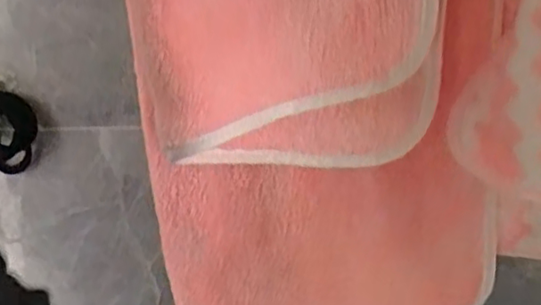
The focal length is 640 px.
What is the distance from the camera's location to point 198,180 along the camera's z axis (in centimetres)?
35.4

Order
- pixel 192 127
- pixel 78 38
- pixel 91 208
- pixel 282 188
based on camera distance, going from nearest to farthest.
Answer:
pixel 192 127 → pixel 282 188 → pixel 78 38 → pixel 91 208

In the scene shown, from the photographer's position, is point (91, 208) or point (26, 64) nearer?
point (26, 64)

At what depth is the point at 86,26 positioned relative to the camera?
468 mm

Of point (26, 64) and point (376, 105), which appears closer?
point (376, 105)

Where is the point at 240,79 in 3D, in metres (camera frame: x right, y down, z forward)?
(-0.013, -0.031, 0.274)

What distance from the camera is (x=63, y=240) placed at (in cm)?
54.2

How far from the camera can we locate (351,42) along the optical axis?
0.305 m

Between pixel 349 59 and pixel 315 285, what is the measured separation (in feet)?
0.458

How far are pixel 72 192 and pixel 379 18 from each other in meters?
0.324

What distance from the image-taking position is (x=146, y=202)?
20.78 inches

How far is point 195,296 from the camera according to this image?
15.06 inches

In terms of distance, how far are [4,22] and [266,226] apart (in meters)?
0.256

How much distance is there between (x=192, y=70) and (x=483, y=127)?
6.09 inches

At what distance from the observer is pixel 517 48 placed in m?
0.288

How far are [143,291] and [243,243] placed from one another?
0.703 ft

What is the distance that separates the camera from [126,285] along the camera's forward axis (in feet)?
1.803

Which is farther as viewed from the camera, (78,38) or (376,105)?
(78,38)

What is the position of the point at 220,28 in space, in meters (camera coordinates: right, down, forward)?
(-0.022, -0.055, 0.281)

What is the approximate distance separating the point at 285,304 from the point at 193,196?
84 mm

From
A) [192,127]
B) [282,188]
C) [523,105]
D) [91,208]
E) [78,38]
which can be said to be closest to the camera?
[192,127]

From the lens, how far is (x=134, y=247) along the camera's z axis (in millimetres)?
538

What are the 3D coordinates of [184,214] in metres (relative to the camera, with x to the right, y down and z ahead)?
(-0.049, 0.035, 0.363)
